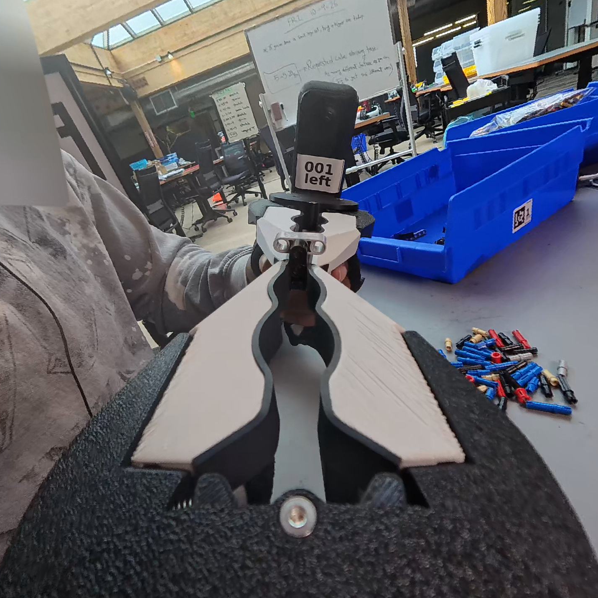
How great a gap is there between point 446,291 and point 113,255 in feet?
1.26

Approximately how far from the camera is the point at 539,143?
1.578 ft

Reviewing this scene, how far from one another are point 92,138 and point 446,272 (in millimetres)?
730

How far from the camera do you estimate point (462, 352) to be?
0.911 ft

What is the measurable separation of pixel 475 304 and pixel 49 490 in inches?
13.98

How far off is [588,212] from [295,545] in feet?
1.81

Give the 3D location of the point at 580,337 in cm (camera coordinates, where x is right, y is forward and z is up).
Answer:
(21.9, 25.9, -3.0)

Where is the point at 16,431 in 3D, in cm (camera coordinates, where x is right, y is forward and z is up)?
(-17.9, 21.6, -8.4)

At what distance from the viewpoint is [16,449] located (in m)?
0.21

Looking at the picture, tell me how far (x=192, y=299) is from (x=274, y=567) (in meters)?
0.40

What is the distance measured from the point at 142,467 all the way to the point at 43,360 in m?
0.24

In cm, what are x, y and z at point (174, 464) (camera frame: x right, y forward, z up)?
(-2.3, 6.3, -3.1)

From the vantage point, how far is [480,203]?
34.8cm

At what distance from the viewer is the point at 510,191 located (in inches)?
14.69

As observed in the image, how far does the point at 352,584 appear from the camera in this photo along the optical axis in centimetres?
4.5

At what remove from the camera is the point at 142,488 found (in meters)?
0.06

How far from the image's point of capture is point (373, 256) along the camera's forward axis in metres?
0.45

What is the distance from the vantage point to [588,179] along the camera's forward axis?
0.49 m
